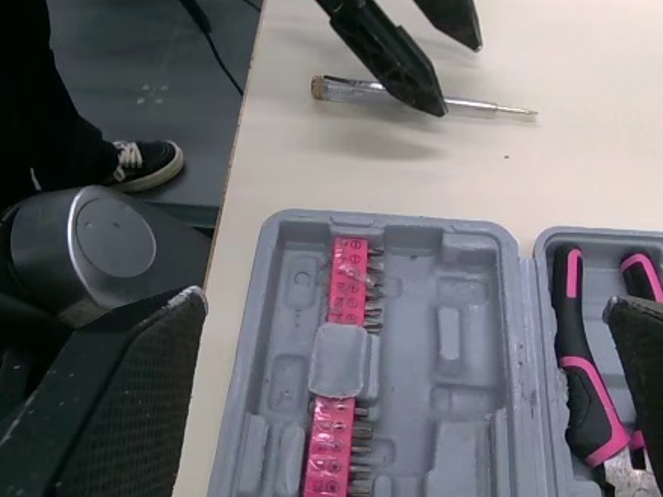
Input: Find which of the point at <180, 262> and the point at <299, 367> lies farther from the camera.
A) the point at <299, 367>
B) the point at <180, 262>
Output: B)
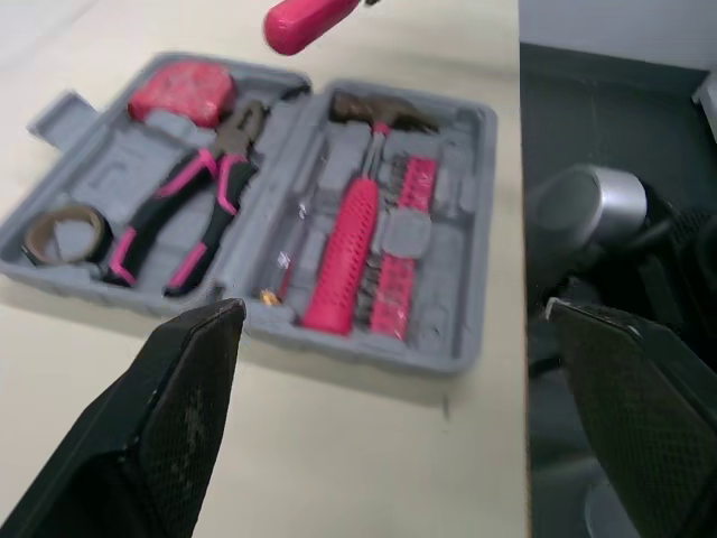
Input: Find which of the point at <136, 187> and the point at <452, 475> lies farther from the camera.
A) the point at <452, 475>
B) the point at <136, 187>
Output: B)
